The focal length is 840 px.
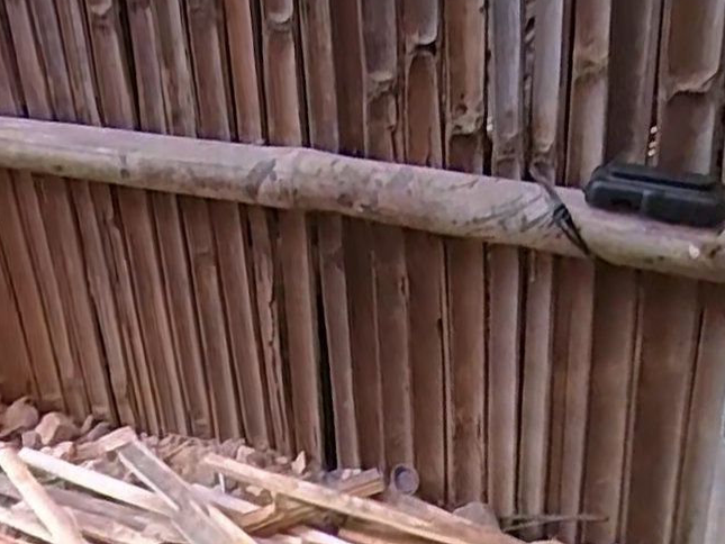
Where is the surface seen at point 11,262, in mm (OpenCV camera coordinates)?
(-440, -12, 1055)

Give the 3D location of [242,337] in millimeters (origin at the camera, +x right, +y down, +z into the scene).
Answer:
(-137, 75, 957)

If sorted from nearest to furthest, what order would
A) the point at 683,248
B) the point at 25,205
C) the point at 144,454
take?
the point at 683,248 < the point at 144,454 < the point at 25,205

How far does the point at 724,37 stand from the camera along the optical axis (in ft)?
2.149

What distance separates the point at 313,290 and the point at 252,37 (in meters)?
0.268

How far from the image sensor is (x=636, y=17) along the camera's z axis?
0.684m

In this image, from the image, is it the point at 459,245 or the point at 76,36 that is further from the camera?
the point at 76,36

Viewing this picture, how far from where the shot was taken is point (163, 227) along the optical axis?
0.950m

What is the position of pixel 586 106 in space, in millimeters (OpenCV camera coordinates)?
(191, -142, 720)

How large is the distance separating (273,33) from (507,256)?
1.006ft

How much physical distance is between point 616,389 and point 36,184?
685 millimetres

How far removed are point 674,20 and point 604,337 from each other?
29.0 cm

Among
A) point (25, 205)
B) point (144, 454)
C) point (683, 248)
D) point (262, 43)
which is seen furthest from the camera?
point (25, 205)

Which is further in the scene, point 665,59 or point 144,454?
point 144,454

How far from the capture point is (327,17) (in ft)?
2.521

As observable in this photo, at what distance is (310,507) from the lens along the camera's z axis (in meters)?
0.865

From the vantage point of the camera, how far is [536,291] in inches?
31.05

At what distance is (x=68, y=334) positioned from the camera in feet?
3.516

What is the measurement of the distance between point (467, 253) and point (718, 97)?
0.259 m

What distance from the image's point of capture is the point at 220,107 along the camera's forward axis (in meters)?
0.868

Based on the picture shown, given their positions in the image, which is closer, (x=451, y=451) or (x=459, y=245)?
(x=459, y=245)

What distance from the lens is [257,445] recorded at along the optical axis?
98.2 cm

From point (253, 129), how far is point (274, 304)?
19.5 centimetres
